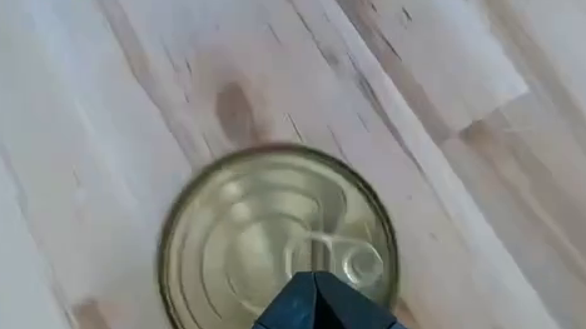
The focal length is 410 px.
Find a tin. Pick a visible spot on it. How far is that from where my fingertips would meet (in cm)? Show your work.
Where the fingertips would meet: at (319, 287), depth ≈ 10.9 cm
Tin: at (278, 215), depth ≈ 17.2 cm
Ahead = object depth - fingertip depth = 17.2 - 10.9 = 6.3 cm
Right of the fingertips ≈ -1.1 cm
Down from the fingertips ≈ -1.9 cm
Straight-line distance = √(ahead² + right² + down²) = √(6.3² + (-1.1)² + (-1.9)²) = 6.7 cm
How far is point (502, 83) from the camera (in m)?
0.165
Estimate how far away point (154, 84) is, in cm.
19.4
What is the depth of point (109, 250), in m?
0.187
